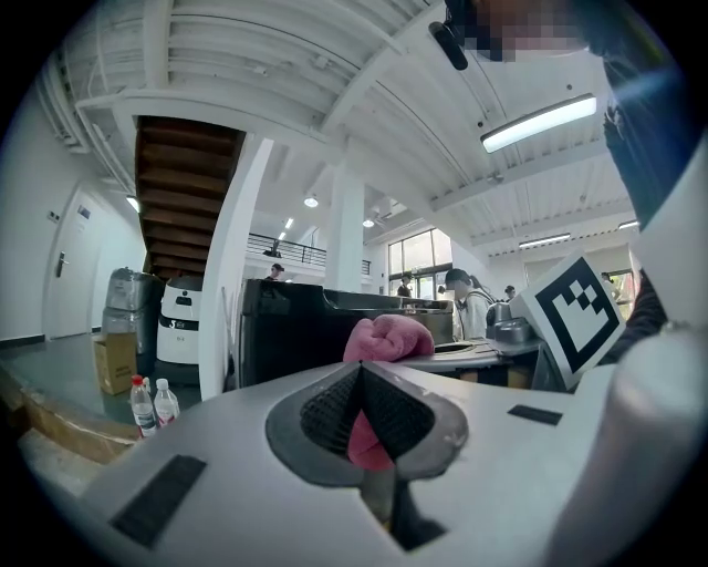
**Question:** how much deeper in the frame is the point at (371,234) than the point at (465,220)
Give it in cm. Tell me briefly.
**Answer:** Just about 475 centimeters.

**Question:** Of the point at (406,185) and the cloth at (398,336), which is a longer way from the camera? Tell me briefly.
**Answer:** Looks like the point at (406,185).

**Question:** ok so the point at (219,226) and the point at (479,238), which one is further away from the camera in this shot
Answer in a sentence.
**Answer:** The point at (479,238) is deeper.

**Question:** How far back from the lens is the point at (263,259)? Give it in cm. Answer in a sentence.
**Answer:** That's 579 centimeters.

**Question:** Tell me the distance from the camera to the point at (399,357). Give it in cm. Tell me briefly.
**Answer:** 13 centimeters or so.

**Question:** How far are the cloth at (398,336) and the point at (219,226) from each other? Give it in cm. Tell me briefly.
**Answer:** 134 centimeters or so.

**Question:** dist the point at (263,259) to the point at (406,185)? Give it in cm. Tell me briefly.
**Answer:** About 565 centimeters apart.

